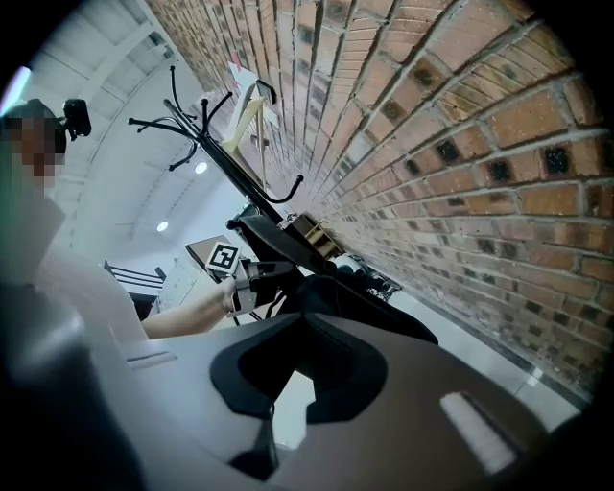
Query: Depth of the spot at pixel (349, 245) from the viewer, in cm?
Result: The spot at pixel (349, 245) sits about 156.8 centimeters away.
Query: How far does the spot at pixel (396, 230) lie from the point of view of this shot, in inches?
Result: That's 21.1 inches.
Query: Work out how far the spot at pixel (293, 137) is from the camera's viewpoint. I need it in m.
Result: 0.593 meters.
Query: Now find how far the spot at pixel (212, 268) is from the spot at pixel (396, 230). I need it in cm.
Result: Approximately 63.3 centimeters.
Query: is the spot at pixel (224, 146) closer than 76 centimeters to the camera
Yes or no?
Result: yes
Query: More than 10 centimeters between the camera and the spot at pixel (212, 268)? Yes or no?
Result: yes
